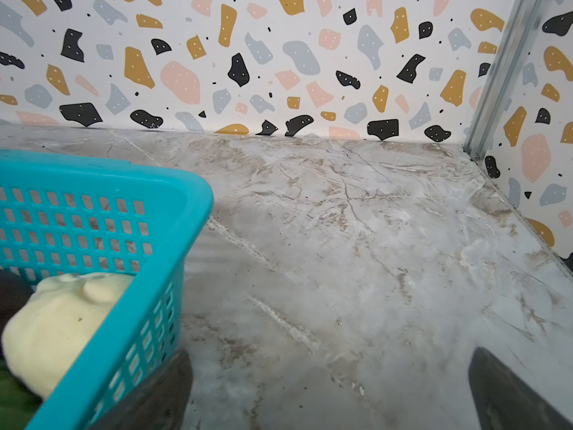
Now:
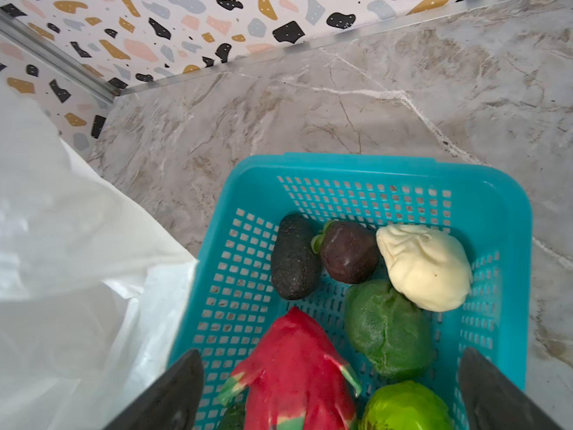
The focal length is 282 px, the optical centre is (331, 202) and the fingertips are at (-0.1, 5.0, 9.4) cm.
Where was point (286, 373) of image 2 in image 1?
out of view
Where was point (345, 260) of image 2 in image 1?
out of view
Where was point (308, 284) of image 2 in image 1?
out of view
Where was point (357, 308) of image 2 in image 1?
out of view
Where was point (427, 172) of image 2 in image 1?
[114, 170]
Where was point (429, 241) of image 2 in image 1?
[102, 279]
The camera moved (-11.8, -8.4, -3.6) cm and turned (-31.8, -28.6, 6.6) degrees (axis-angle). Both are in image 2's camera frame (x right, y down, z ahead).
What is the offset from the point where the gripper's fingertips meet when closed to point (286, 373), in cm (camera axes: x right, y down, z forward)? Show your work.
In image 1: out of view, so can't triangulate
Estimated depth ≈ 22.2 cm
Right of the camera ≈ -3.5 cm
Down from the camera ≈ 12.7 cm
Offset = (right, down, depth) − fingertips = (-3.5, 12.7, 22.2) − (-0.1, 5.0, 9.4) = (-3.4, 7.7, 12.8) cm
If I closed now, would that point be between the fingertips? no
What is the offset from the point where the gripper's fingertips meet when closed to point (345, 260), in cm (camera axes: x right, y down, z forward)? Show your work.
In image 1: out of view, so can't triangulate
Estimated depth ≈ 26.6 cm
Right of the camera ≈ 1.3 cm
Down from the camera ≈ 5.2 cm
Offset = (right, down, depth) − fingertips = (1.3, 5.2, 26.6) − (-0.1, 5.0, 9.4) = (1.4, 0.2, 17.2) cm
If I closed now, would that point be between the fingertips? no
